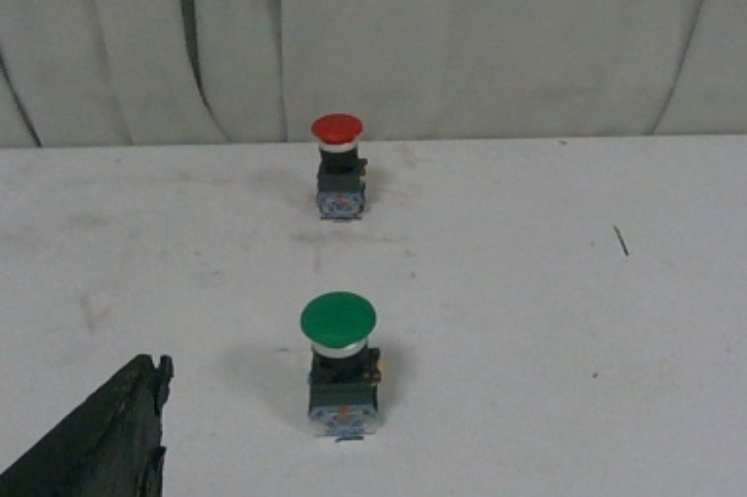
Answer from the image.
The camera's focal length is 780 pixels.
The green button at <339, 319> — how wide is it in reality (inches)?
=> 1.4 inches
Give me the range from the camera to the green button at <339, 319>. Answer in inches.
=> 15.5 inches
